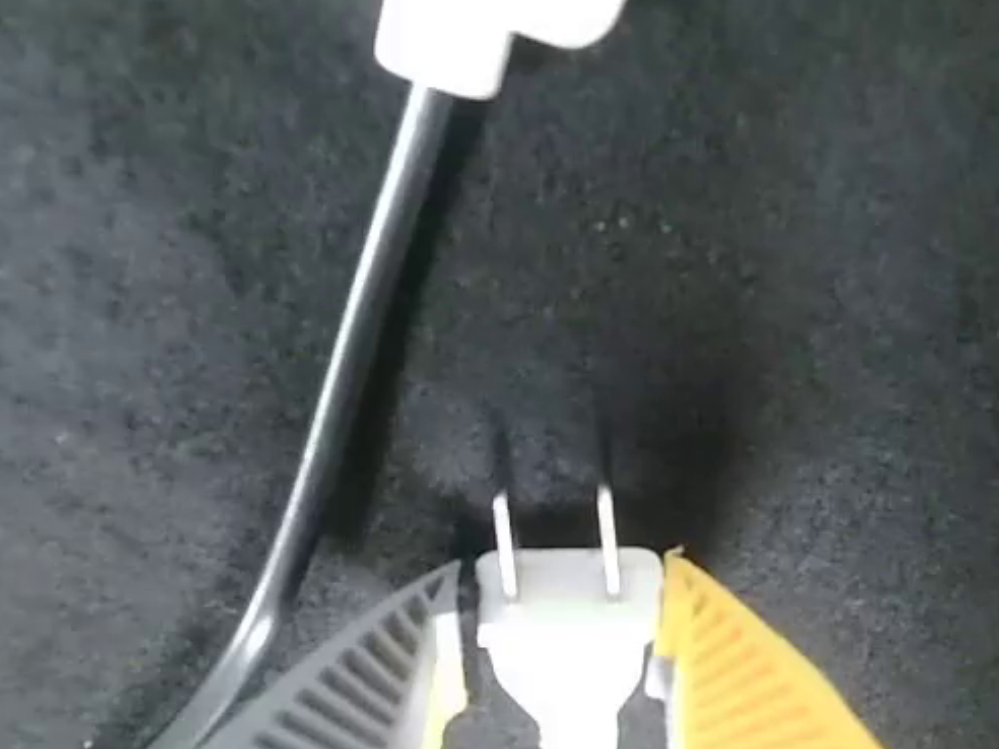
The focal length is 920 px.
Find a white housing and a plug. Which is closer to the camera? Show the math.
White housing: pixel (500, 21), depth ≈ 8.4 cm
Plug: pixel (561, 656), depth ≈ 11.2 cm
Depths: 8.4 < 11.2
Closer: white housing
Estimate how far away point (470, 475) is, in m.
0.117
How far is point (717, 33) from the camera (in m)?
0.095
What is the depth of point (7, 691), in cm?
13.0
